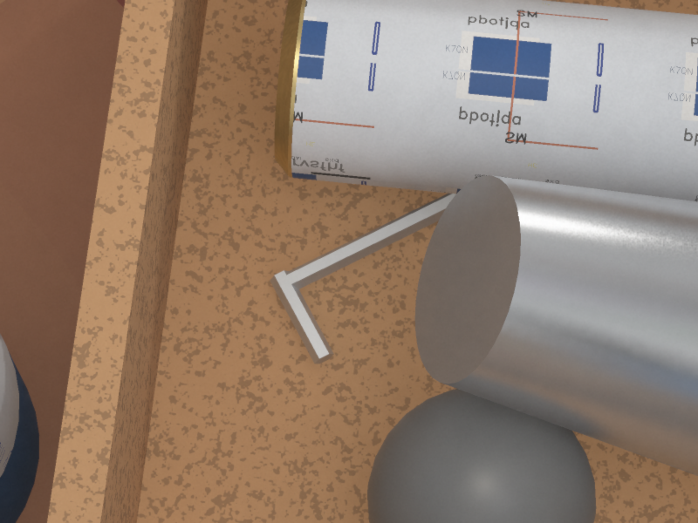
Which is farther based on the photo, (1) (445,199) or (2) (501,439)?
(1) (445,199)

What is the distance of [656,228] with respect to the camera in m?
0.508

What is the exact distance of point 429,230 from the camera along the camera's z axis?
597 mm

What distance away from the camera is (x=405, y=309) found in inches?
23.22

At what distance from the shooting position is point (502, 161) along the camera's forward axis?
1.834 feet

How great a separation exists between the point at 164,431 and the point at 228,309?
3.7 cm

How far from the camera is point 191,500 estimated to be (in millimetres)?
572

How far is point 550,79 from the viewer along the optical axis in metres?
0.552

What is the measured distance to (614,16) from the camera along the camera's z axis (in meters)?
0.564

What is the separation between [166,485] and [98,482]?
0.074 m

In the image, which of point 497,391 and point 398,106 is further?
point 398,106

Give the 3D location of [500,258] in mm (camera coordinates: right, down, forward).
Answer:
(35, -1, 498)

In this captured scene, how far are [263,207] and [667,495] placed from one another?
0.440ft

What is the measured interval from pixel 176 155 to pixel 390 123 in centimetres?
6.1

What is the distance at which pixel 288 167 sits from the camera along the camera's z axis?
0.570m

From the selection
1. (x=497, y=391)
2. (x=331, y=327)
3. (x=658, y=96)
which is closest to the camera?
(x=497, y=391)

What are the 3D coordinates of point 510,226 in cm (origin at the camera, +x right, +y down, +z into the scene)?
(3.7, -0.8, 49.7)

